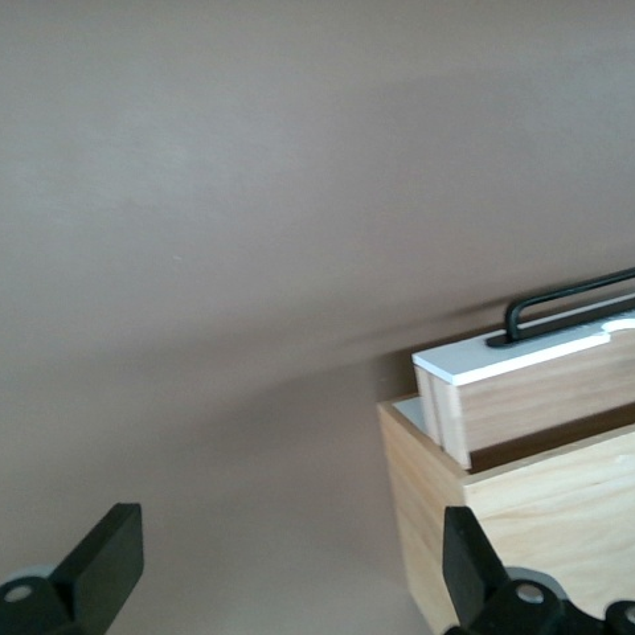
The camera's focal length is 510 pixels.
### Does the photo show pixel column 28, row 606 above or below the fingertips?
below

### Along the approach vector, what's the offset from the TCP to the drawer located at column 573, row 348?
24.7 cm

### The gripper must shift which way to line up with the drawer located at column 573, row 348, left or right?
right

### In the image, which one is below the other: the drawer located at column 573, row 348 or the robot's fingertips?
the robot's fingertips

